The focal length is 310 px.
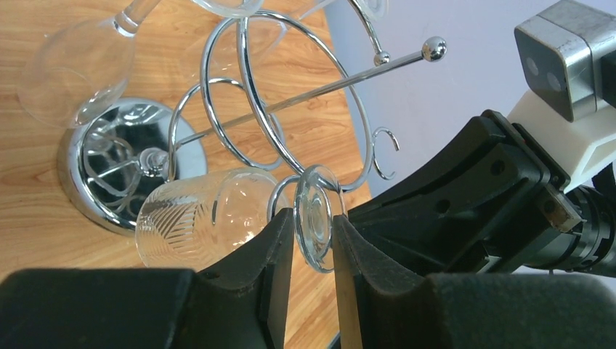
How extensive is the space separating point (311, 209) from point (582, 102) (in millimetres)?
131

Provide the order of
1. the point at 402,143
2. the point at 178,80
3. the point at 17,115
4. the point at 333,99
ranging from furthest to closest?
1. the point at 402,143
2. the point at 333,99
3. the point at 178,80
4. the point at 17,115

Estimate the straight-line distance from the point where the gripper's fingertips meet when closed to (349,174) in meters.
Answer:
0.581

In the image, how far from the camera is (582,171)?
0.142m

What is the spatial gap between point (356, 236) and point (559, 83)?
0.116 meters

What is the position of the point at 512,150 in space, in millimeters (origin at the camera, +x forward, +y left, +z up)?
(153, -98, 14)

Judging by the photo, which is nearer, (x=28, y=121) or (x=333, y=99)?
(x=28, y=121)

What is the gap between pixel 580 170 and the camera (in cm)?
14.2

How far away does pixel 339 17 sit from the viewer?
803mm

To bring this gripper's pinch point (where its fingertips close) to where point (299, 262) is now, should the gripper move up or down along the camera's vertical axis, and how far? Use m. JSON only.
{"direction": "down", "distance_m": 0.124}

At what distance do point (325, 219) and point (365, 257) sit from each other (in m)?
0.082

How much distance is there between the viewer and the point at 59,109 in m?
0.277

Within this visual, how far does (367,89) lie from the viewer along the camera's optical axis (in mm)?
806

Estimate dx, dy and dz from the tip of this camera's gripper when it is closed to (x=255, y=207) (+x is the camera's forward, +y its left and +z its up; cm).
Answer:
(2.7, 3.2, 0.2)

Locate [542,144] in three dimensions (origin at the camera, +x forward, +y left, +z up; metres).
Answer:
(0.160, -0.118, 0.017)

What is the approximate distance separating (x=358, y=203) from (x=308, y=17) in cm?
43.2

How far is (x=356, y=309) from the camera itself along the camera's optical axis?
0.204 ft

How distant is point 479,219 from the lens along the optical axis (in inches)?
6.58

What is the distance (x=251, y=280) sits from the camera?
0.220 feet

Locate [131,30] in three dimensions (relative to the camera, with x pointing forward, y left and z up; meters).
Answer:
(0.340, 0.200, 0.161)

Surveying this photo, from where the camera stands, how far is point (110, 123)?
0.982 ft

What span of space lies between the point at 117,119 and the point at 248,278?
0.999ft

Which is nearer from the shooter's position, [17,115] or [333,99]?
[17,115]

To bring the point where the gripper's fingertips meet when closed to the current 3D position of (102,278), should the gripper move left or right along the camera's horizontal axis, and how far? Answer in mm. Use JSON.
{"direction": "left", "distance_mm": 22}

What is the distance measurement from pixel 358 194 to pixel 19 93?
61.1 cm

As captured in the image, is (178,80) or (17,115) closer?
(17,115)

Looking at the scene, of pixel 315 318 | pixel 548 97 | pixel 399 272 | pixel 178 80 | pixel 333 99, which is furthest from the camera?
pixel 333 99
